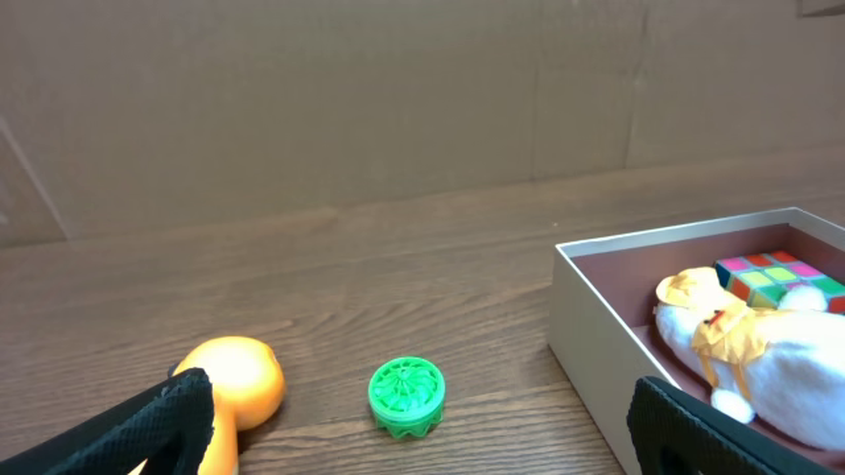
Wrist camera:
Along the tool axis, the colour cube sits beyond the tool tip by 188 millimeters.
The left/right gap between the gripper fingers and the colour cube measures 238 millimeters right.
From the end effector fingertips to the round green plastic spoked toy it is 202 millimeters.
